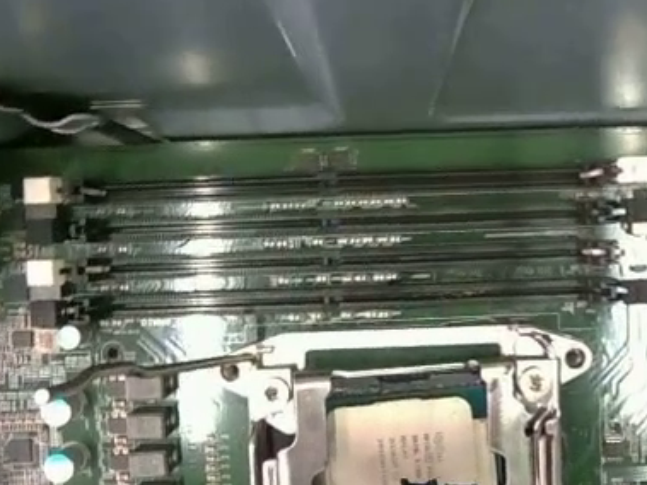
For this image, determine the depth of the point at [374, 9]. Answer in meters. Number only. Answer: 0.096
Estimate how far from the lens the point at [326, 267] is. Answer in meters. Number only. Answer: 0.186
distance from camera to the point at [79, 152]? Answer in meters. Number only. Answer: 0.193
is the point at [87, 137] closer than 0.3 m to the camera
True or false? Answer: true
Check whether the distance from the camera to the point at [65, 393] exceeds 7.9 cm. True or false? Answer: true
